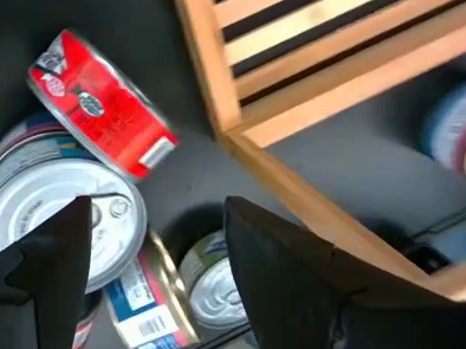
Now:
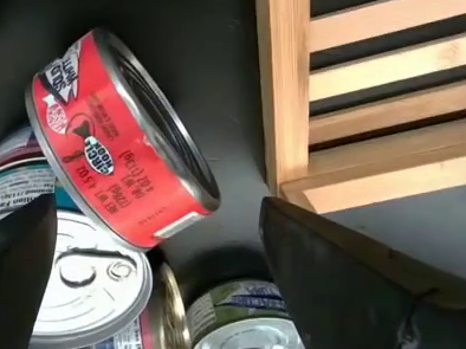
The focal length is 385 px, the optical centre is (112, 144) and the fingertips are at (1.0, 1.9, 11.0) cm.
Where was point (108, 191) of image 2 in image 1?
[102, 128]
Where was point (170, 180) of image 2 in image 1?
[144, 112]
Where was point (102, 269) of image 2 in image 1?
[105, 209]
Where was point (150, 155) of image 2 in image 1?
[128, 96]
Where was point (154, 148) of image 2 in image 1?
[129, 92]
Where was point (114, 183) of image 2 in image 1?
[105, 121]
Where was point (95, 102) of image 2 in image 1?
[81, 69]
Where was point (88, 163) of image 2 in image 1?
[84, 111]
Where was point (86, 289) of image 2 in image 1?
[96, 231]
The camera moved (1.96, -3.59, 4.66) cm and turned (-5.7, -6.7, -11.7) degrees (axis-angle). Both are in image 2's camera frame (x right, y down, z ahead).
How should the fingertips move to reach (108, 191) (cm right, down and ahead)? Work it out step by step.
In image 1: (102, 128)
Lens distortion: small
Without the rotation = (102, 128) rotated by (5.7, 6.7, 11.7) degrees = (154, 92)
Parallax in y = 92 - 191 = -99 px
Pixels from centre = 92 - 144 = -52 px
Depth = (focal length * move down - pixels from centre * move ahead) / parallax = (385 * (-3.59) - (-52) * 4.66) / (-99) = (-1382.15 - (-242.32)) / (-99) = -1139.83 / (-99) = 11.5 cm
Right of the camera = (x - centre x) * depth / focal length = (108 - 112) * 11.5 / 385 = -0.1 cm
Down from the camera = (y - centre y) * depth / focal length = (191 - 144) * 11.5 / 385 = 1.4 cm
Offset = (right, down, depth) - fingertips = (-0.1, 1.4, 11.5) - (1.0, 1.9, 11.0) = (-1.1, -0.5, 0.5) cm
Between the fingers? maybe
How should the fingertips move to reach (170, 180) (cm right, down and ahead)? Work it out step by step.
In image 1: (144, 112)
Lens distortion: small
Without the rotation = (144, 112) rotated by (5.7, 6.7, 11.7) degrees = (200, 84)
Parallax in y = 84 - 180 = -96 px
Pixels from centre = 84 - 144 = -60 px
Depth = (focal length * move down - pixels from centre * move ahead) / parallax = (385 * (-3.59) - (-60) * 4.66) / (-96) = (-1382.15 - (-279.6)) / (-96) = -1102.55 / (-96) = 11.5 cm
Right of the camera = (x - centre x) * depth / focal length = (170 - 112) * 11.5 / 385 = 1.7 cm
Down from the camera = (y - centre y) * depth / focal length = (180 - 144) * 11.5 / 385 = 1.1 cm
Offset = (right, down, depth) - fingertips = (1.7, 1.1, 11.5) - (1.0, 1.9, 11.0) = (0.7, -0.8, 0.5) cm
Between the fingers? maybe
